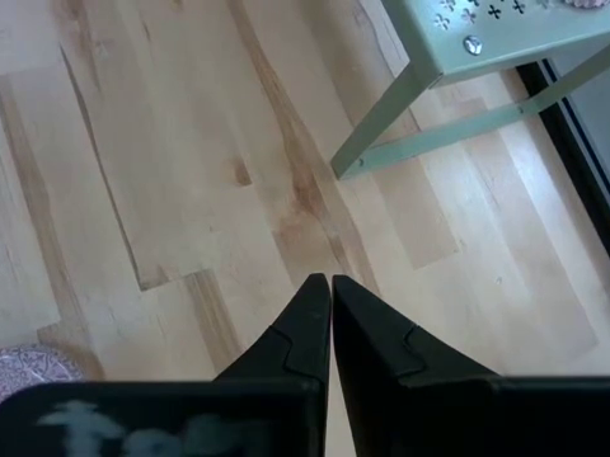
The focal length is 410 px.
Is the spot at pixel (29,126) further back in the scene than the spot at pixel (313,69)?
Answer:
no
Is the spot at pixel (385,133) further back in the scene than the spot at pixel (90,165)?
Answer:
yes
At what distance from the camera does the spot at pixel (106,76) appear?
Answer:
26.6 centimeters
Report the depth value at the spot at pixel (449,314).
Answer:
29.7 centimeters
